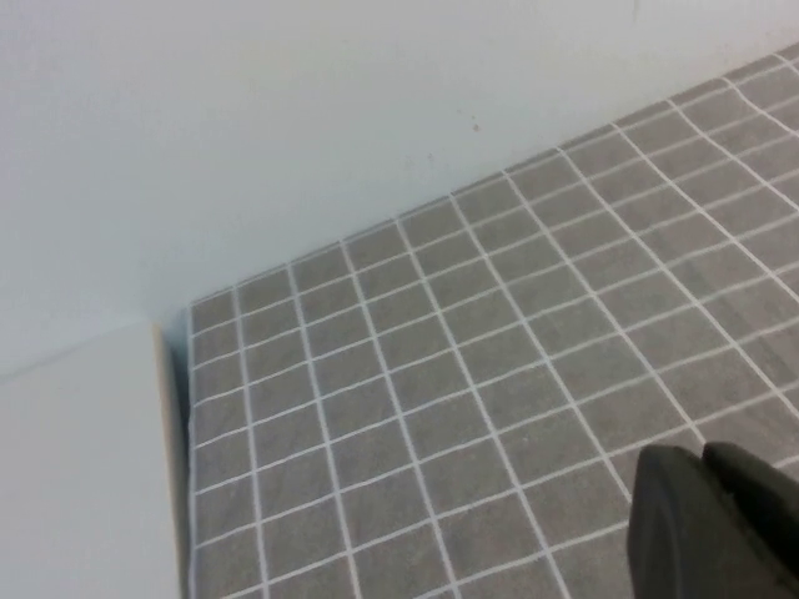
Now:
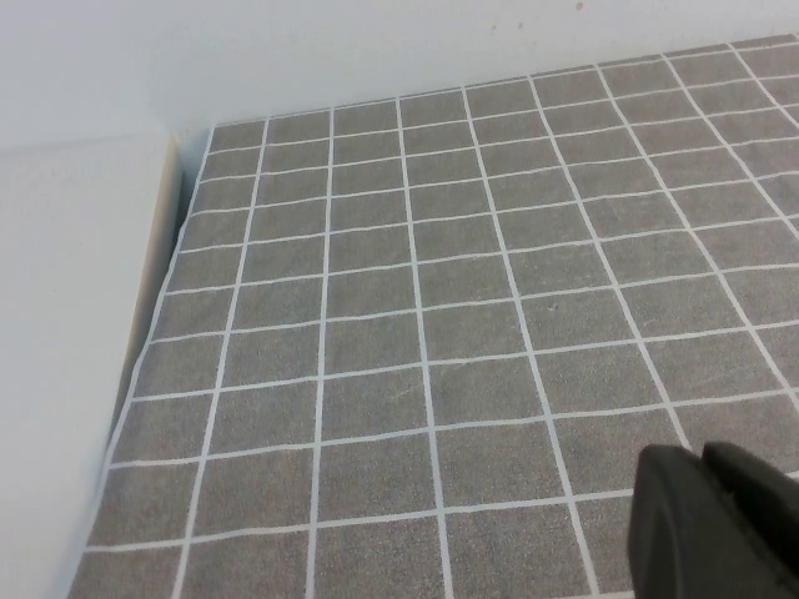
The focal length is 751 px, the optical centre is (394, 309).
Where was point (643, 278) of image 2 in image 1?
[591, 390]
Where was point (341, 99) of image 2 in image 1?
[294, 254]
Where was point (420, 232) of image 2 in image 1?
[397, 382]
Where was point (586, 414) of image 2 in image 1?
[573, 537]
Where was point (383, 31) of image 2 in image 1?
[317, 194]
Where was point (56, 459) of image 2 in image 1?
out of view
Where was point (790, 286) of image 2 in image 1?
[711, 372]
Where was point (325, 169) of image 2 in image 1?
[298, 330]
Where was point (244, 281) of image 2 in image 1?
[259, 466]
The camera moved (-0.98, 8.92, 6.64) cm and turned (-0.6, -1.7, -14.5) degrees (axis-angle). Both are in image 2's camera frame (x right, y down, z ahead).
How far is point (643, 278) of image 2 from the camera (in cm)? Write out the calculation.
In image 1: (591, 390)
Lens distortion: small
With the camera's turn undone = (591, 390) rotated by (0.6, 1.7, 14.5) degrees = (589, 433)
Parallax in y = 433 - 278 = 155 px
Pixels from centre = 433 - 309 = 124 px
Depth = (focal length * move down - pixels from centre * move ahead) / parallax = (751 * 8.92 - 124 * 6.64) / 155 = (6698.92 - 823.36) / 155 = 5875.56 / 155 = 37.9 cm
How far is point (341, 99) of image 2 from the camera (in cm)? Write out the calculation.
In image 1: (294, 254)
Lens distortion: small
With the camera's turn undone = (294, 254) rotated by (0.6, 1.7, 14.5) degrees = (334, 226)
Parallax in y = 226 - 99 = 127 px
Pixels from centre = 226 - 309 = -83 px
Depth = (focal length * move down - pixels from centre * move ahead) / parallax = (751 * 8.92 - (-83) * 6.64) / 127 = (6698.92 - (-551.12)) / 127 = 7250.04 / 127 = 57.1 cm
